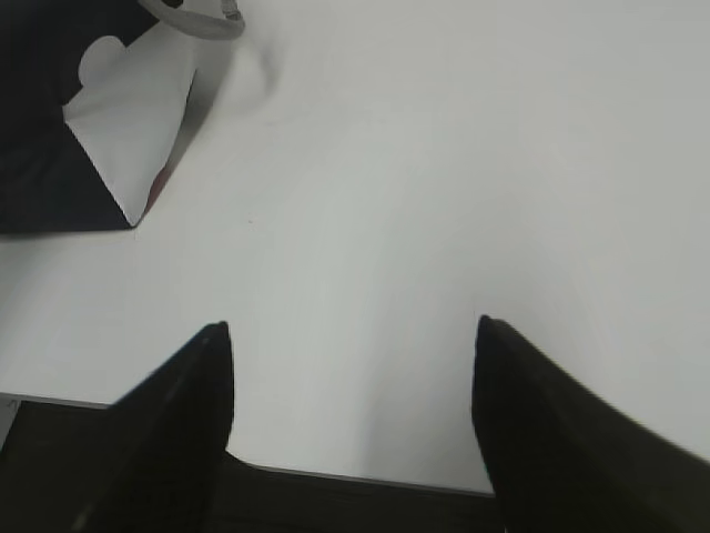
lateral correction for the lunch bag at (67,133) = Left.
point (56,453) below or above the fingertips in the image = Below.
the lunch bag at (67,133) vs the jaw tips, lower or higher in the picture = Higher.
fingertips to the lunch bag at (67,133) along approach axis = 264 mm.
